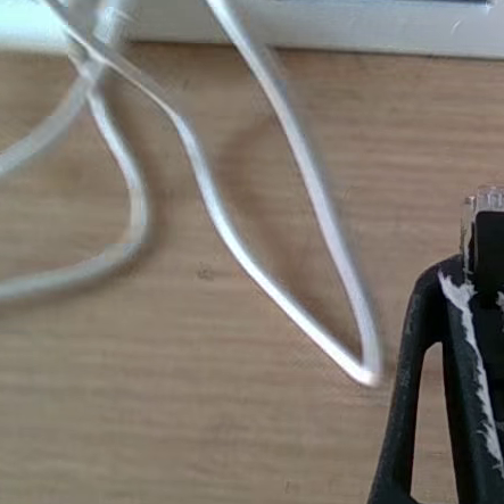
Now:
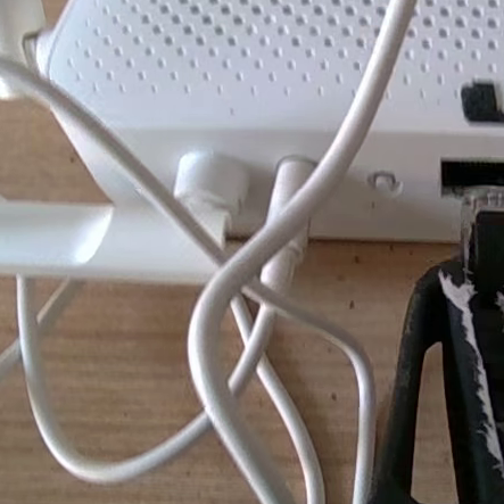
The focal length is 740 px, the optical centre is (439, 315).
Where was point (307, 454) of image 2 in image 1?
[143, 192]
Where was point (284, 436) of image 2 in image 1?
[122, 178]
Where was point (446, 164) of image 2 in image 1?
out of view
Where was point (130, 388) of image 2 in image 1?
out of view
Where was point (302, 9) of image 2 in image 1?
out of view
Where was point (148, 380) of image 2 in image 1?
[12, 135]
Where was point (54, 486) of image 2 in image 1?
out of view
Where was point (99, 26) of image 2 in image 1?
out of view
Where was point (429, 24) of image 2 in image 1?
out of view
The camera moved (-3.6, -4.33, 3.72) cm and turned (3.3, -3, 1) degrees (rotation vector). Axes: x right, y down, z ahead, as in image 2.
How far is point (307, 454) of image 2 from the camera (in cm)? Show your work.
In image 1: (143, 192)
Lens distortion: small
With the camera's turn undone = (143, 192) rotated by (-3.3, 3, -1) degrees = (187, 242)
Shift in y = 242 − 454 = -212 px
Pixels from centre = 242 − 315 = -73 px
Depth = (focal length × move down − pixels from centre × move ahead) ÷ shift = (740 × (-4.33) − (-73) × 3.72) ÷ (-212) = (-3204.2 − (-271.56)) ÷ (-212) = -2932.64 ÷ (-212) = 13.8 cm
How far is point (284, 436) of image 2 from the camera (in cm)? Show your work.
In image 1: (122, 178)
Lens distortion: small
With the camera's turn undone = (122, 178) rotated by (-3.3, 3, -1) degrees = (167, 229)
Shift in y = 229 − 436 = -207 px
Pixels from centre = 229 − 315 = -86 px
Depth = (focal length × move down − pixels from centre × move ahead) ÷ shift = (740 × (-4.33) − (-86) × 3.72) ÷ (-207) = (-3204.2 − (-319.92)) ÷ (-207) = -2884.28 ÷ (-207) = 13.9 cm
